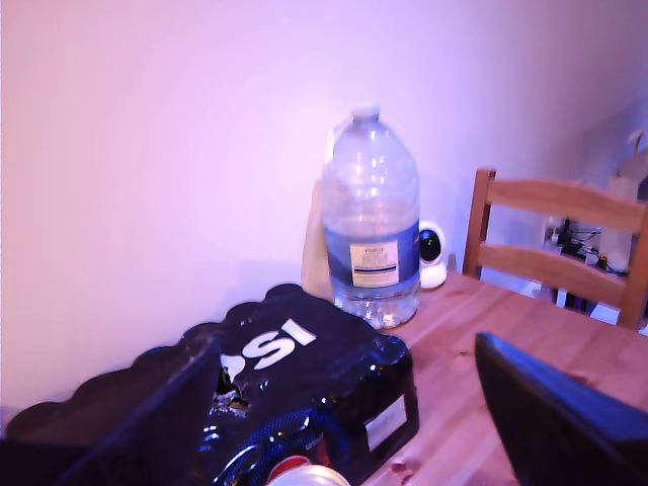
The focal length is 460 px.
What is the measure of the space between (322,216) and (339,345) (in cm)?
25.9

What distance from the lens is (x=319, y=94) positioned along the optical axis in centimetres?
67.3

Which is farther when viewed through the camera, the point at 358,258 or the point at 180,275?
the point at 358,258

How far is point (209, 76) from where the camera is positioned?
557 millimetres

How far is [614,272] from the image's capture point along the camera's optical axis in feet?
4.240

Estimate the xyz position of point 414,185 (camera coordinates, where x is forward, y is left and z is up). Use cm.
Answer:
(68.7, -12.6, 9.4)

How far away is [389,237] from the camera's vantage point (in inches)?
26.55

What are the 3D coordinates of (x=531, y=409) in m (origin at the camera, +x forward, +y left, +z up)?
(0.100, -0.044, -0.035)

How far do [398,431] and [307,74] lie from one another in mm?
486

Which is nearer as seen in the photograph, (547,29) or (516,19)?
(516,19)

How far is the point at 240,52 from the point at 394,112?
308 mm

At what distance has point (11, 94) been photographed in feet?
1.437

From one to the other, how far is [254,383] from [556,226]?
4.011 feet

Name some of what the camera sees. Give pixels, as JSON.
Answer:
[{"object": "wooden chair", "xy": [552, 248]}]

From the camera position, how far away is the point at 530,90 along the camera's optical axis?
1.071 meters

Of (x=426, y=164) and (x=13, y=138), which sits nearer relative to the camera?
(x=13, y=138)

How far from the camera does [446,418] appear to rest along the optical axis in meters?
0.575

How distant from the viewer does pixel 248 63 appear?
58.7 cm
